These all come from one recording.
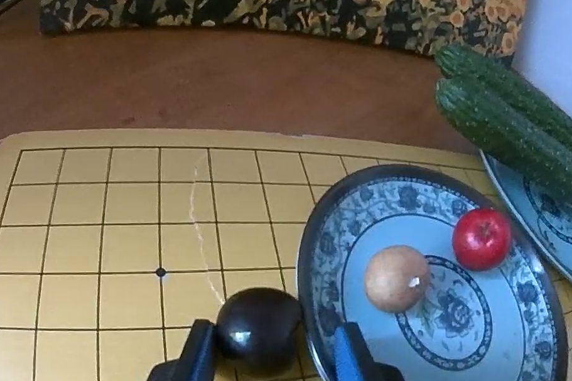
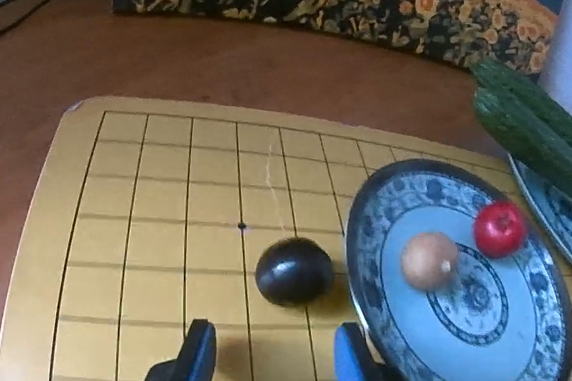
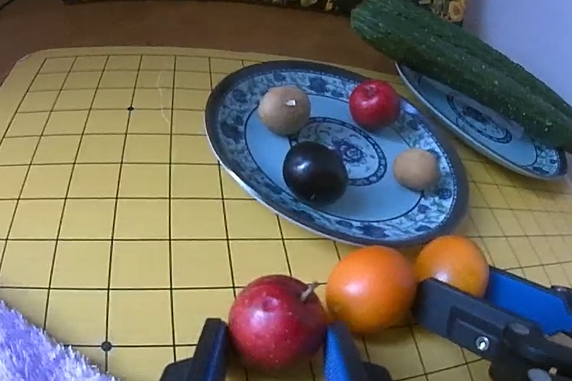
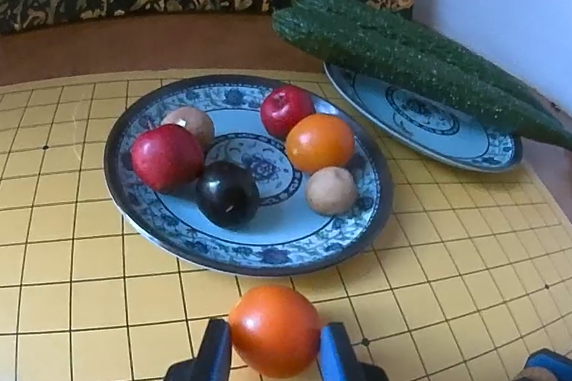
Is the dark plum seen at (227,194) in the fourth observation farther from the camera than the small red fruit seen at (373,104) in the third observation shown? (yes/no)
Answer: No.
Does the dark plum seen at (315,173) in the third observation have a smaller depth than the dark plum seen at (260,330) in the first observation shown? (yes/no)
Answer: No.
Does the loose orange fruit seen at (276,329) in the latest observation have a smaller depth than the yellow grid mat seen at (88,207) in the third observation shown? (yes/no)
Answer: Yes.
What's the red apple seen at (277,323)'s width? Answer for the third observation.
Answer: 2.9 cm.
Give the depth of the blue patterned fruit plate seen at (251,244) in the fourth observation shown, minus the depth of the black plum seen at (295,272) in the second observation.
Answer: 3.2 cm.
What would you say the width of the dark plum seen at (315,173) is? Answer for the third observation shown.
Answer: 2.9 cm.
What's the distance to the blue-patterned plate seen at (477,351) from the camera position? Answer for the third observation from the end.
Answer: 15.1 cm.
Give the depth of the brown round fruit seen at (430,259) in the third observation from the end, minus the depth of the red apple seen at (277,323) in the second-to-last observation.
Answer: 4.3 cm.
